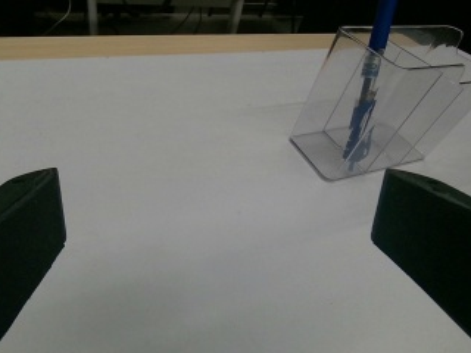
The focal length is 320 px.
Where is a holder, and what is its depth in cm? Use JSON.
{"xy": [401, 103], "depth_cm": 21.4}
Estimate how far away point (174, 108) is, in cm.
30.4
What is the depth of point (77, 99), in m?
0.29
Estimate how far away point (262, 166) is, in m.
0.27
